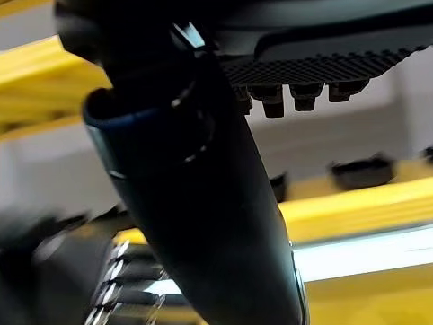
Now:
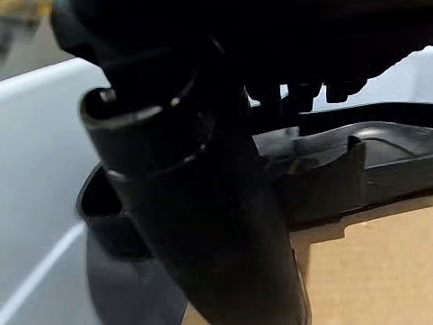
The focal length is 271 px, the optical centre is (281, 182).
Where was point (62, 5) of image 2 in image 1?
on the gripper
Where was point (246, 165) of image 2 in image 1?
on the gripper
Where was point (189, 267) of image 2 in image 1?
on the gripper
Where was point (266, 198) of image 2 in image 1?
on the gripper
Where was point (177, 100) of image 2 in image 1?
on the gripper
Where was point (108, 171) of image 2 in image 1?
on the gripper
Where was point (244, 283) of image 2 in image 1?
on the gripper
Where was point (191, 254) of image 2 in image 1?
on the gripper
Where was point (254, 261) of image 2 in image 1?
on the gripper
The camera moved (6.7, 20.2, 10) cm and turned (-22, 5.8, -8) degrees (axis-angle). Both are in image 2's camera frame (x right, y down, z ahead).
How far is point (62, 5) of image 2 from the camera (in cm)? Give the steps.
In image 1: it moves with the camera, so can't triangulate
Estimated depth ~ 4.8 cm
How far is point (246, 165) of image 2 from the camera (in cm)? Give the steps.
In image 1: it moves with the camera, so can't triangulate
Estimated depth ~ 5.9 cm
